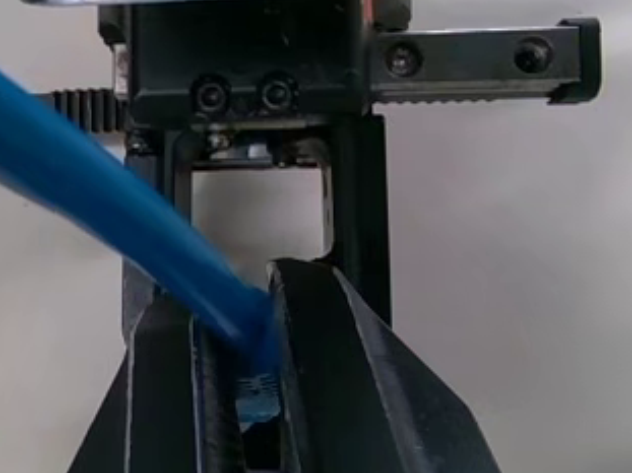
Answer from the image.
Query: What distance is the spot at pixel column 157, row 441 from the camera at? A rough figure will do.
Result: 0.07 metres.
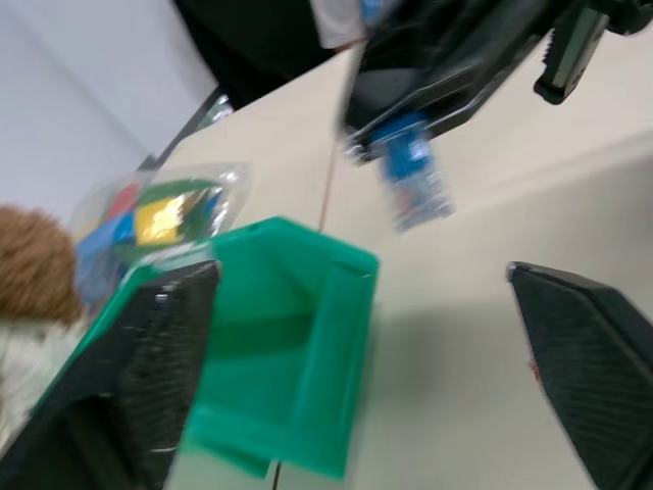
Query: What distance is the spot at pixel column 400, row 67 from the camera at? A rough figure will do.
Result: 0.09 metres.
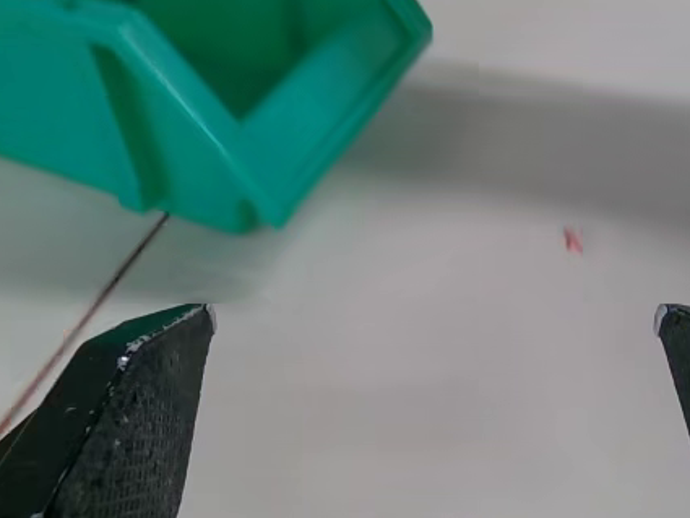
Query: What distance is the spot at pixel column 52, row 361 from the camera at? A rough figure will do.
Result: 0.19 metres.
